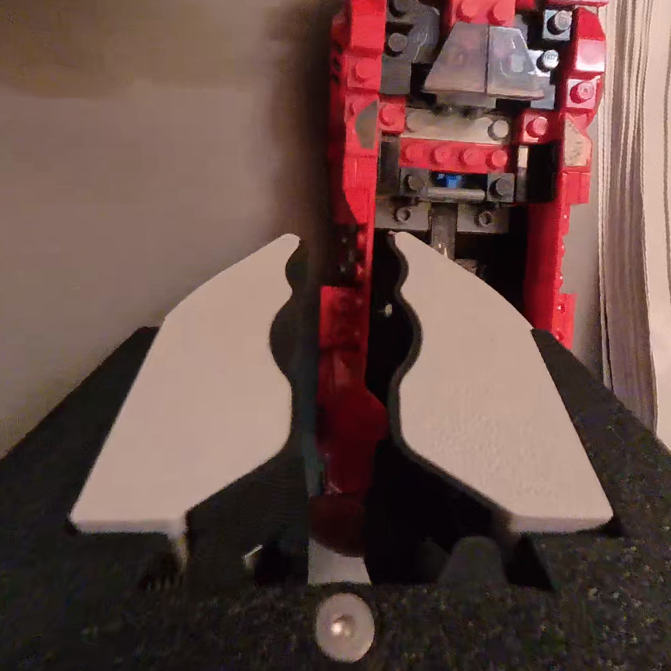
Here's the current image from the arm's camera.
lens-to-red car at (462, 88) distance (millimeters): 114
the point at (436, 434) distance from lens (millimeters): 76
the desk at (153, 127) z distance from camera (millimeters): 136
